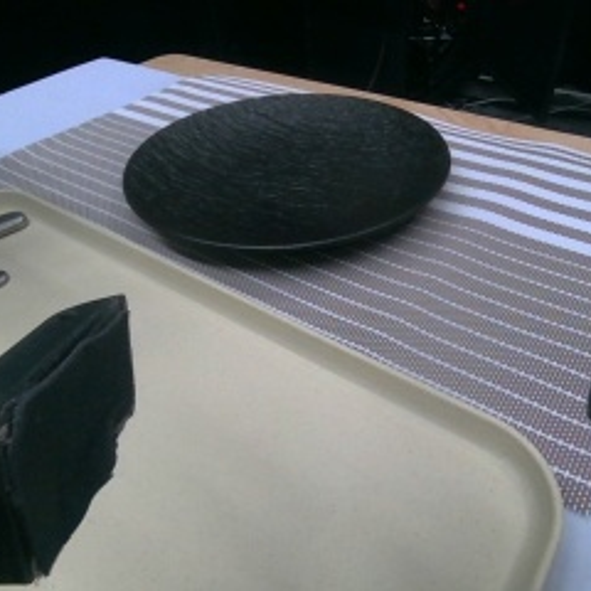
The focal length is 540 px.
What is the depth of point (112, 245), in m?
0.303
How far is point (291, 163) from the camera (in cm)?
36.6
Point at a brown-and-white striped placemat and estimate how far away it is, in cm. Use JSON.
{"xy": [469, 299], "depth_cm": 26.8}
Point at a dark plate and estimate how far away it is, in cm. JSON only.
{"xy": [284, 173], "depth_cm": 35.7}
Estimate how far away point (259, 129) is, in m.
0.401
